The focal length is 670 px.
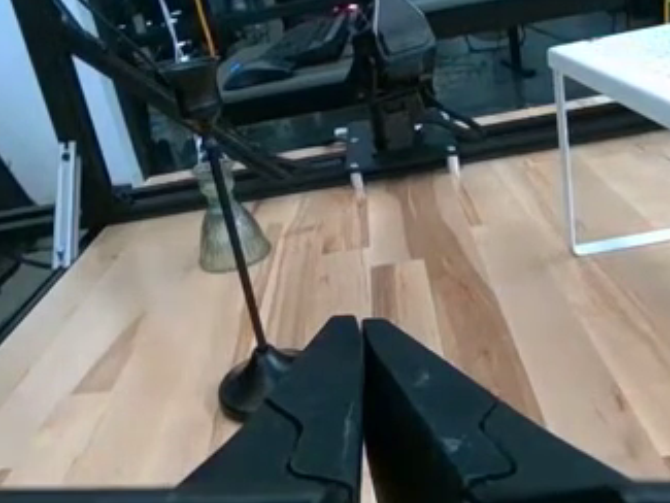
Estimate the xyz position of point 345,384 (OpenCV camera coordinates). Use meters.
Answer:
(0.001, 0.016, 0.080)

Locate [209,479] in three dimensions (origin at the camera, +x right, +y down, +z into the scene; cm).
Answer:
(-1.1, 2.0, 5.8)

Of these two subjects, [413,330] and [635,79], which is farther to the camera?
[413,330]

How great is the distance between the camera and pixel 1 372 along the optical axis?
1.697 ft

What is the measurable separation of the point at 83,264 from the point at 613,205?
1.715 ft

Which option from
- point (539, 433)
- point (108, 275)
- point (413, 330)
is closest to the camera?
point (539, 433)

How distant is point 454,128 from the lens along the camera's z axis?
78.3 centimetres

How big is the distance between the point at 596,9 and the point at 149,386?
0.899 meters

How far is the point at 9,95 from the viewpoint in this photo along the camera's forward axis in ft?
8.497

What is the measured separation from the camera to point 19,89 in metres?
2.593

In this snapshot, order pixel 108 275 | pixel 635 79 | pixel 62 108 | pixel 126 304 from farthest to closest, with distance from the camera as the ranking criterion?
pixel 62 108 → pixel 108 275 → pixel 126 304 → pixel 635 79

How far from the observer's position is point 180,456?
383 mm

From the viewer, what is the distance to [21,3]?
680 mm

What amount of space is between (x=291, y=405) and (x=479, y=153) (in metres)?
0.715

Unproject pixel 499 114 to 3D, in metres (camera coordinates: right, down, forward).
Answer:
(0.213, -0.178, 0.871)

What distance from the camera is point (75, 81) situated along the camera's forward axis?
2.367 feet

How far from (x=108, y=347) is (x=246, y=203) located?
0.960ft

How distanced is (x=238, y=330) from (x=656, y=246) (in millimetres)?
315

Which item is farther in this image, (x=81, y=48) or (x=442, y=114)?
(x=442, y=114)

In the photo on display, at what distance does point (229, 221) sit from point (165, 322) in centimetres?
19.0

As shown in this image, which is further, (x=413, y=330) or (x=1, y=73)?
(x=1, y=73)

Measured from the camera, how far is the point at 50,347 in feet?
1.775

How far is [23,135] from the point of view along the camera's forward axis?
2637 millimetres
